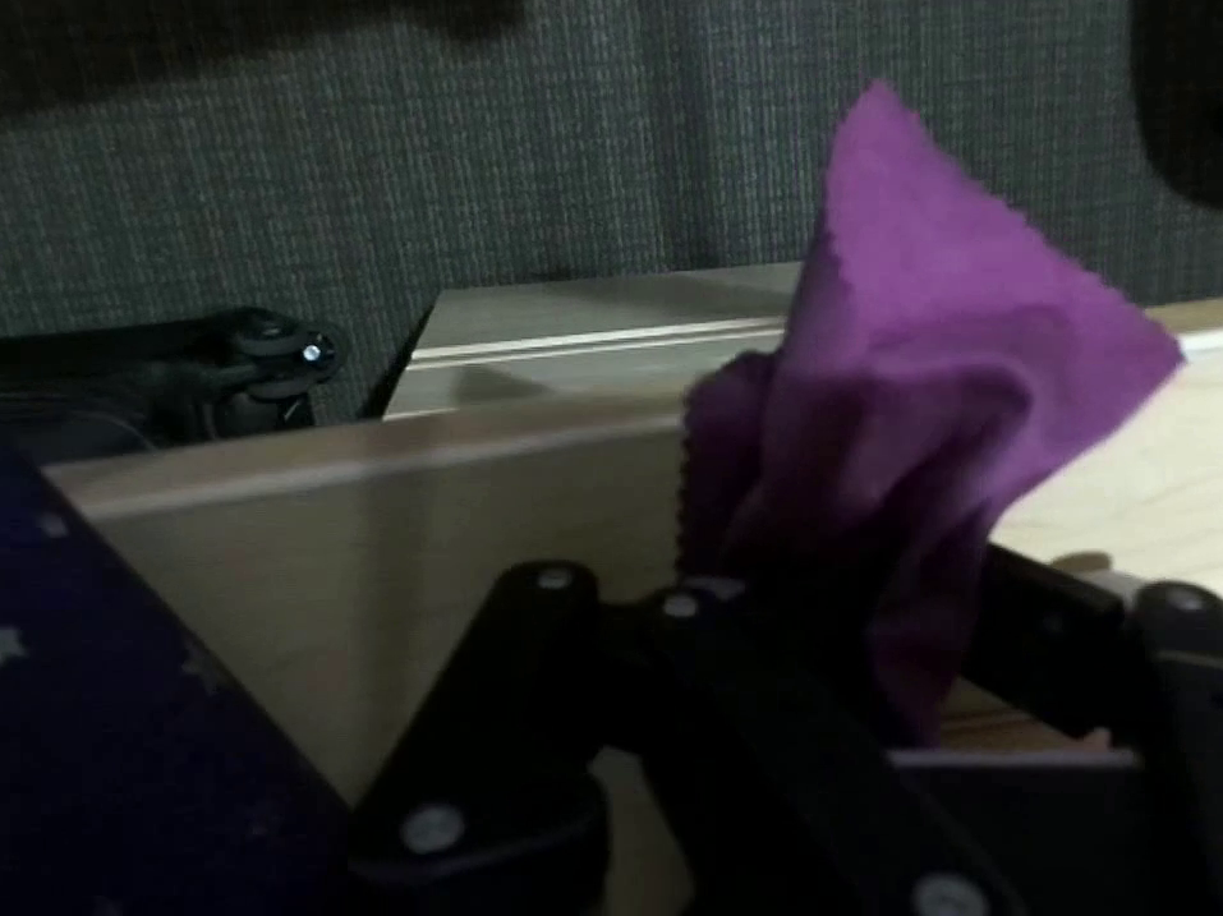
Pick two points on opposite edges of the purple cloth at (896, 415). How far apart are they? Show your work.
Actual size ~ 5.9 cm
Edge pixels: (794, 572), (1024, 222)
Size in pixels = sqrt((1024 - 794)**2 + (572 - 222)**2) = 419 px
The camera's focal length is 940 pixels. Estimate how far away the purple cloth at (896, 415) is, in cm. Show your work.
Distance = focal length * actual size / size in pixels = 940 * 5.9 / 419 = 13.2 cm
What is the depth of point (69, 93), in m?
0.750
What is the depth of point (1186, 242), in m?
1.005
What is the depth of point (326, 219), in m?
0.811
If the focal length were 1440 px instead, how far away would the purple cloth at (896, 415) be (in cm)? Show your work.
Distance = focal length * actual size / size in pixels = 1440 * 5.9 / 419 = 20.3 cm
